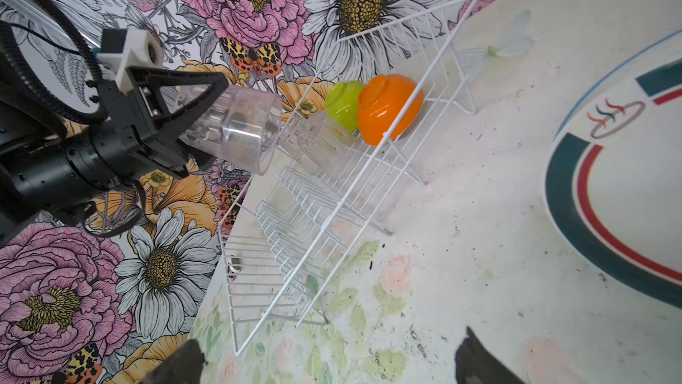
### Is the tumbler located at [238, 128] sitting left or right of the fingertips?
Left.

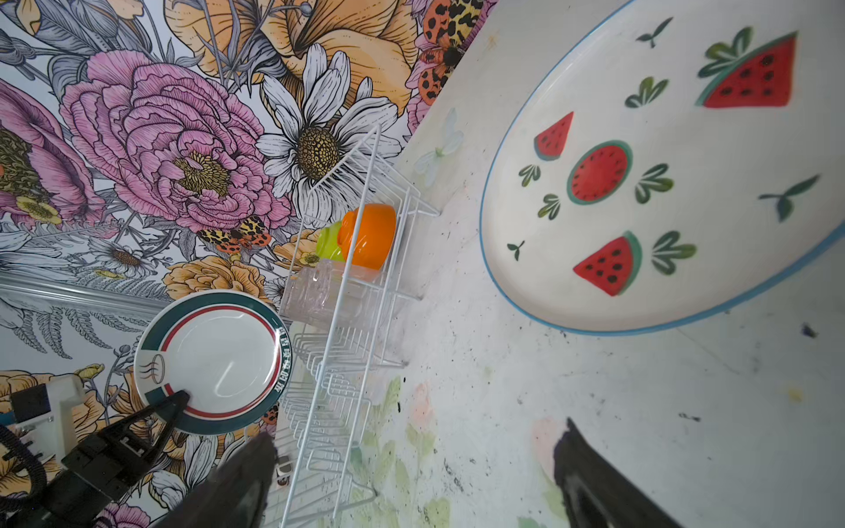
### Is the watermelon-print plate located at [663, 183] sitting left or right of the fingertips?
Right.

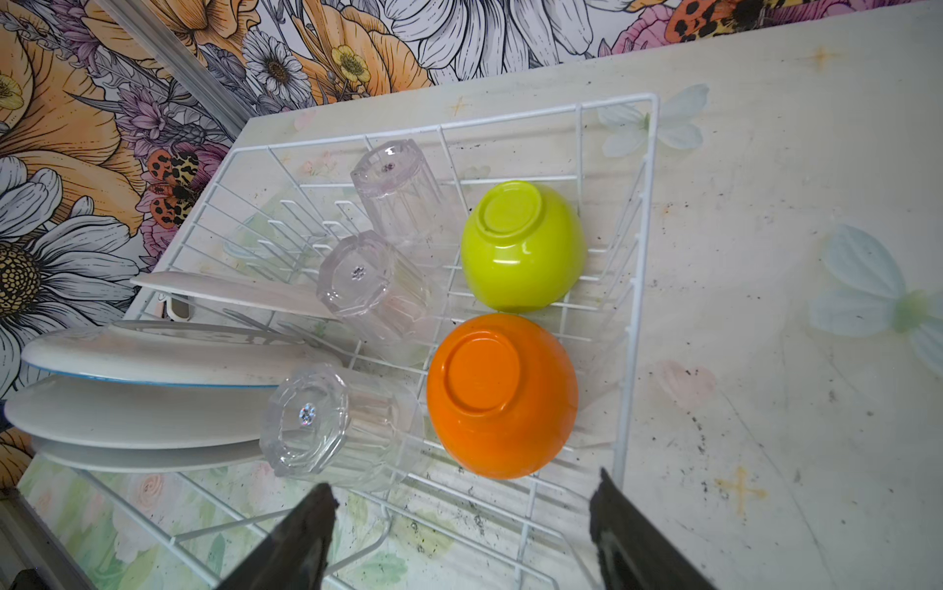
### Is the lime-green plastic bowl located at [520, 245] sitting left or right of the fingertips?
Right.

